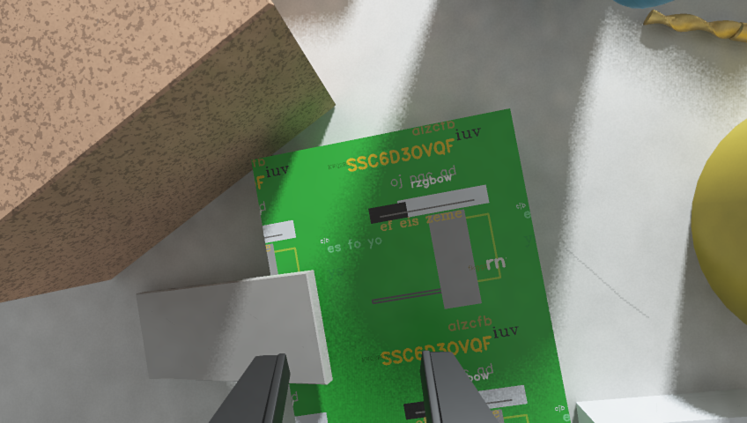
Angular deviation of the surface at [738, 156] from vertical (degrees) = 0
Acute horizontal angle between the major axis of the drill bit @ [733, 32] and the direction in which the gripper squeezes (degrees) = 13
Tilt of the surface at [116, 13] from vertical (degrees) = 90
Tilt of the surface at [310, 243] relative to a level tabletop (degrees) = 0
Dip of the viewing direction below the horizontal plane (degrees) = 85
